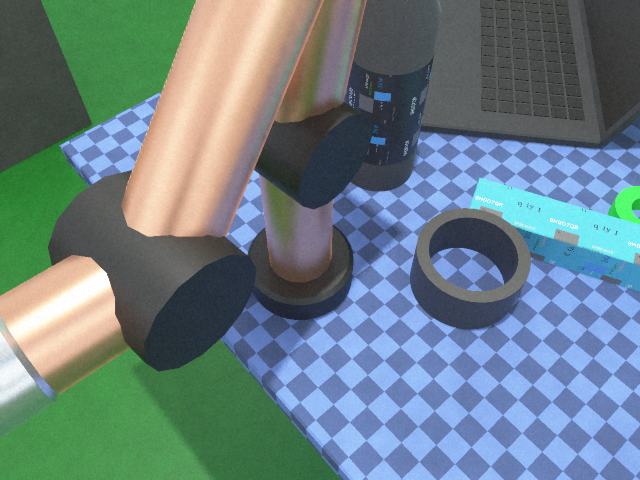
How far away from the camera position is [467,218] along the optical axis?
0.55 m

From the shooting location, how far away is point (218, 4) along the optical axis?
271 millimetres

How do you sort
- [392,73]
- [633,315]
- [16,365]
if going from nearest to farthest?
[16,365]
[392,73]
[633,315]

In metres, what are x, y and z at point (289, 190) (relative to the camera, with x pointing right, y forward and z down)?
(-0.020, 0.394, -0.032)

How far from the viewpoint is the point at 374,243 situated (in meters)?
0.59

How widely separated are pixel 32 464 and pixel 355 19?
121.9 cm

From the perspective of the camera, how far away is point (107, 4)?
83.56 inches

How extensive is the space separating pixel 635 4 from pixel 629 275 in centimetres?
32.1

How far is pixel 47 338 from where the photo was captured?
273mm

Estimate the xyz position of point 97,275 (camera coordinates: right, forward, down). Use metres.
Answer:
(-0.104, 0.286, 0.017)

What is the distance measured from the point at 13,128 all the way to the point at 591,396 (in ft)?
5.18

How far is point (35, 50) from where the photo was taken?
4.998ft

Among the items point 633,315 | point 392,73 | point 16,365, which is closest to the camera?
point 16,365

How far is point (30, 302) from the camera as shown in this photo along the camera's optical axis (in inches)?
10.94

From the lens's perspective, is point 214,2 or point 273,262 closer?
point 214,2

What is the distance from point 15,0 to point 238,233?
116.4 centimetres

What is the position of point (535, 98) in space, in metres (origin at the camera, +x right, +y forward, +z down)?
(0.242, 0.687, -0.159)

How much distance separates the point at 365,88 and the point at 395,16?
73mm

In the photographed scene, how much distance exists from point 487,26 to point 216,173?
0.59m

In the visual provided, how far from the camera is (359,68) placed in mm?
512

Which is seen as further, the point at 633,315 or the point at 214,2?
the point at 633,315

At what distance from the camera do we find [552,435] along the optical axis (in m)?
0.48

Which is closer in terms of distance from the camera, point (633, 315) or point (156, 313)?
point (156, 313)
